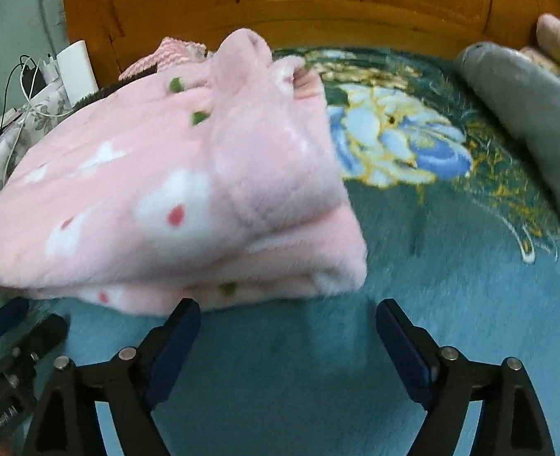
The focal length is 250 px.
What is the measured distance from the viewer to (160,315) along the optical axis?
0.127 m

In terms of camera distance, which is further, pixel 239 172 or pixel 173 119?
pixel 173 119

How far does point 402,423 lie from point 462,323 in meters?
0.064

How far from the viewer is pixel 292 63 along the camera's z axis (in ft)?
0.437

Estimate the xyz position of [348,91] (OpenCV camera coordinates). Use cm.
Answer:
(8.4, -16.9, 27.4)

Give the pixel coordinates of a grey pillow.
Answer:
(555,135)

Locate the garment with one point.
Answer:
(163, 196)

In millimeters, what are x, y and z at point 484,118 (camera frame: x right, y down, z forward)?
(285, -155, 243)

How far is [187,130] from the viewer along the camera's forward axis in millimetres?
114

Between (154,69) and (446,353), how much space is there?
0.521 metres

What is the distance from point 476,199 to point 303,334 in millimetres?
171

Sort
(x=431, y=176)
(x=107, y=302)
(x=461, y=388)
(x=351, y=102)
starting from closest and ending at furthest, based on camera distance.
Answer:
(x=461, y=388), (x=107, y=302), (x=431, y=176), (x=351, y=102)

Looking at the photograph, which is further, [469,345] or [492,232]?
[492,232]

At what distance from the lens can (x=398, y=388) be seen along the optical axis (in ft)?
0.312

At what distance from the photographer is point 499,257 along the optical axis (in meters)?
0.126

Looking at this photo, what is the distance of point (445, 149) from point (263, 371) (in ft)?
0.796

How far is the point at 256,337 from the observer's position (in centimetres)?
11.9

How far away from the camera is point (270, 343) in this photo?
0.384 ft

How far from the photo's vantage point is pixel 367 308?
12.3cm
